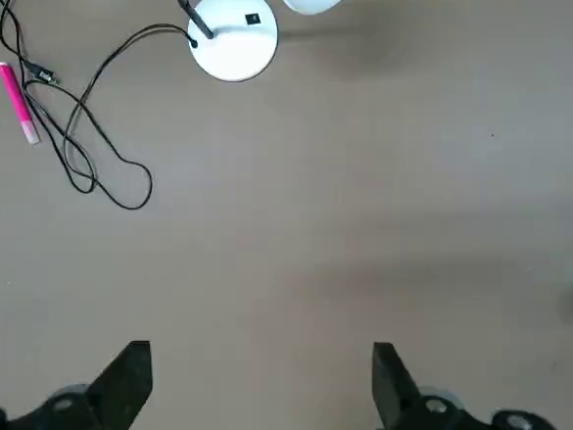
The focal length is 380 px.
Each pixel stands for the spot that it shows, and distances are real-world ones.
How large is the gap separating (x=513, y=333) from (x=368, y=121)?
1.392 feet

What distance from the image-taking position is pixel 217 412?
0.647 meters

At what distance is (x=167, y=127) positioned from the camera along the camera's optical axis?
616mm

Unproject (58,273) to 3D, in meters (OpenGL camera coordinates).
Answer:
(-0.388, -0.100, -0.638)

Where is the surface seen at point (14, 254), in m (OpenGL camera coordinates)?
(-0.464, -0.067, -0.637)

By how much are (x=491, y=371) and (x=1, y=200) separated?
0.872m

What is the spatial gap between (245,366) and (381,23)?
599 mm

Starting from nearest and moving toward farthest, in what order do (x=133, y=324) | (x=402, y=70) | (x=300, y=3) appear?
(x=300, y=3) → (x=402, y=70) → (x=133, y=324)

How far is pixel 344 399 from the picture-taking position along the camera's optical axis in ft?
2.096

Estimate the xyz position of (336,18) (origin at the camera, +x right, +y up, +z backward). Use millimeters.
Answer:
(78, 307, -598)

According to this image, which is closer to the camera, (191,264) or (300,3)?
(300,3)

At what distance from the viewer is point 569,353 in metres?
0.623

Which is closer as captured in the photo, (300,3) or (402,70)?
(300,3)

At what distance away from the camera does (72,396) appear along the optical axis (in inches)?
3.93

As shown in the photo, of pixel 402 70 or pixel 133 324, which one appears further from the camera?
pixel 133 324

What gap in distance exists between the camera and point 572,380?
626 mm

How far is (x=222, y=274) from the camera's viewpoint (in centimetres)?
63.0

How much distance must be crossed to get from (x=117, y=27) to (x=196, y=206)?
31.0 cm

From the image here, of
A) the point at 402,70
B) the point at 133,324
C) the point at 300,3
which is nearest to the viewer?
the point at 300,3

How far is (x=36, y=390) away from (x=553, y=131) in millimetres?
970

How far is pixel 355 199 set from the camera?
616 millimetres

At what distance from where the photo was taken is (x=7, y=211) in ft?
2.075

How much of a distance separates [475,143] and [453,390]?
412 mm
